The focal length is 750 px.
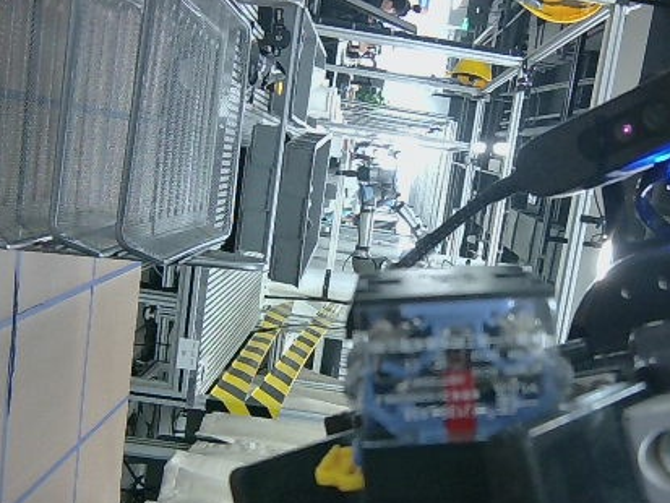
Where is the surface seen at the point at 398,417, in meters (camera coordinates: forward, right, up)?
(0.122, 0.010, -0.027)

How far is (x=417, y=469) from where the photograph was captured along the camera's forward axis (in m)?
0.12

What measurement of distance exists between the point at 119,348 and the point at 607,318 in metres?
1.15

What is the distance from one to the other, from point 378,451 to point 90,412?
44.15 inches

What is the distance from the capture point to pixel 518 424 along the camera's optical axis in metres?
0.12

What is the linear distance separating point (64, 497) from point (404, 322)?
1107mm

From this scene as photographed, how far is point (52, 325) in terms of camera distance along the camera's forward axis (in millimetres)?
967

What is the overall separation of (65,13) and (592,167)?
0.65 metres

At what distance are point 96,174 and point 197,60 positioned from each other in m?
0.16

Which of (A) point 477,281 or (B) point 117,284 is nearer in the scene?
(A) point 477,281

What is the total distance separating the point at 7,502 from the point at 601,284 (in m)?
0.88

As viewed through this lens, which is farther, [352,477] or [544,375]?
[352,477]

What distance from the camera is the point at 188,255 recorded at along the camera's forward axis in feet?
2.63

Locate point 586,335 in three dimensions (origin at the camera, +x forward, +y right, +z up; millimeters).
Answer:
(223, 76, -25)

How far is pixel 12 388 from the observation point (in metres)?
0.88

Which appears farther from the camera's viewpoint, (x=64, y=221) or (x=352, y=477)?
(x=64, y=221)

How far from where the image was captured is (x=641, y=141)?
22.2cm

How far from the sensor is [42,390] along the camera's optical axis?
96.6 cm

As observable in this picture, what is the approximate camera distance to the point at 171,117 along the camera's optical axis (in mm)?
762

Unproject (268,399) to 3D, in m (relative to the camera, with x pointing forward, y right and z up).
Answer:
(2.219, -0.195, -0.437)

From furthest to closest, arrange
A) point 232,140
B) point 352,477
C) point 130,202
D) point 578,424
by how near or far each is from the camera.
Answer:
point 232,140 > point 130,202 > point 352,477 > point 578,424

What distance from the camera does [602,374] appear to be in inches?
5.80

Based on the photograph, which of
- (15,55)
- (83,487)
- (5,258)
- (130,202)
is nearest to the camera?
(130,202)
